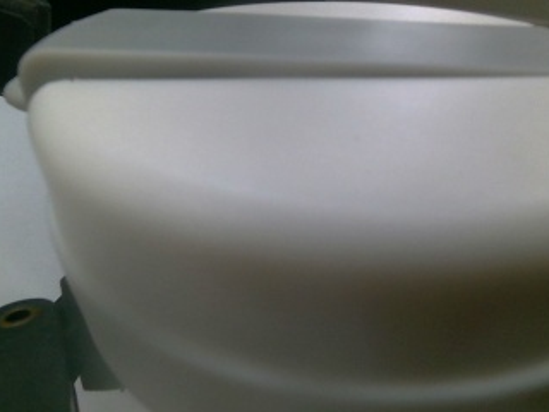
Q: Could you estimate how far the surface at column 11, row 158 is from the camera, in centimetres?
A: From the lens, the surface at column 11, row 158 is about 25.8 cm away.
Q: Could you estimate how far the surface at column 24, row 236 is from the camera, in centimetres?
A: From the lens, the surface at column 24, row 236 is about 19.3 cm away.
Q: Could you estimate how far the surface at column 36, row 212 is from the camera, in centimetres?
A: From the lens, the surface at column 36, row 212 is about 21.0 cm away.
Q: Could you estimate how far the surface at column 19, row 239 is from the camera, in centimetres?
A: From the lens, the surface at column 19, row 239 is about 19.1 cm away.
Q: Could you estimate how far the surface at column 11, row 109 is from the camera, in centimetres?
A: From the lens, the surface at column 11, row 109 is about 32.4 cm away.
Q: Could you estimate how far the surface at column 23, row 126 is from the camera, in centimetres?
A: From the lens, the surface at column 23, row 126 is about 29.9 cm away.
